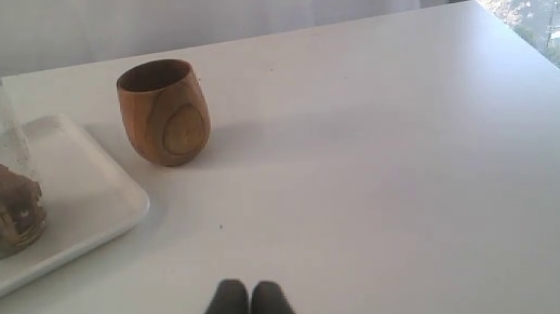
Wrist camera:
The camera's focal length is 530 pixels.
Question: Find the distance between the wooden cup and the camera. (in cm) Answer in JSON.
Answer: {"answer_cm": 47.0}

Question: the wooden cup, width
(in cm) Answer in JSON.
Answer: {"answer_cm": 7.9}

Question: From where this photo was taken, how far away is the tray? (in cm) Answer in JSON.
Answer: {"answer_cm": 46.9}

